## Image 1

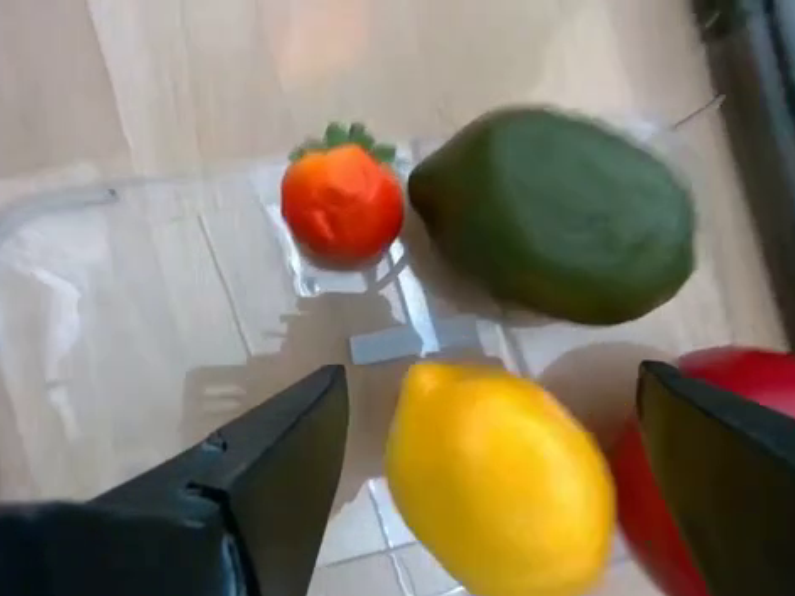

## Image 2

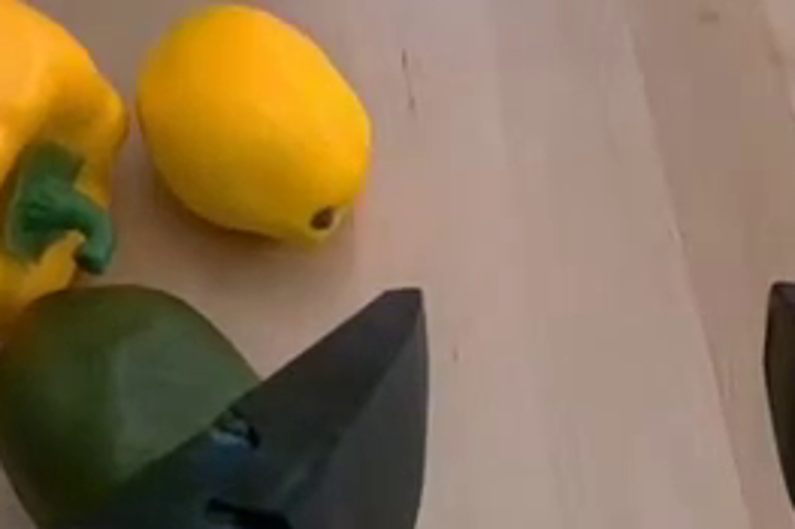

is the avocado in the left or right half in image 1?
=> right
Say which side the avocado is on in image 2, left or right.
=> left
